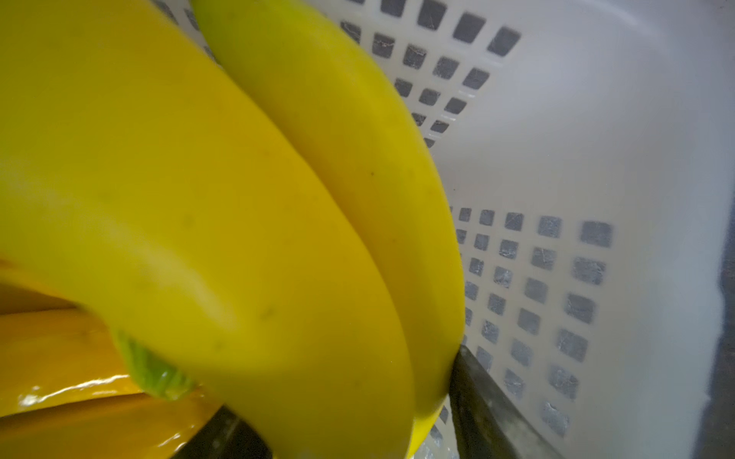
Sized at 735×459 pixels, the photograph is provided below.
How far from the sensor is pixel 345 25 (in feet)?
0.246

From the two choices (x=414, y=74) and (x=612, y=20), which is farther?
(x=414, y=74)

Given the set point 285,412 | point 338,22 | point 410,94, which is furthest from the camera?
point 410,94

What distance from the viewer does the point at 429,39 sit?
0.073 meters

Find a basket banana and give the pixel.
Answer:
[238, 238]

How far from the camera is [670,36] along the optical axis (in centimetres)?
5.6

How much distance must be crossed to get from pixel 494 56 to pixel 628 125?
0.037 meters

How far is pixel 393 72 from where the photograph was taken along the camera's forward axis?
8.7 centimetres

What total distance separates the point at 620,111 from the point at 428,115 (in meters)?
0.056

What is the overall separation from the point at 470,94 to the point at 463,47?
1.7cm

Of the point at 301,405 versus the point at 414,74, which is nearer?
the point at 301,405

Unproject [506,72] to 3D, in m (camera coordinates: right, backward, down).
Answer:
(0.041, -0.075, -0.040)

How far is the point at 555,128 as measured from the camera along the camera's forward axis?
7.6 centimetres

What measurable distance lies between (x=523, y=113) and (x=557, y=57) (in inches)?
0.66

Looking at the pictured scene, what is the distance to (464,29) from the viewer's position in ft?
0.223

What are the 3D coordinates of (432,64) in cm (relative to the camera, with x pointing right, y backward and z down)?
(2.0, -8.1, -4.6)

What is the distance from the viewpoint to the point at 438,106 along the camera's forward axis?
0.315 ft

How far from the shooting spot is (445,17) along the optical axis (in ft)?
0.218
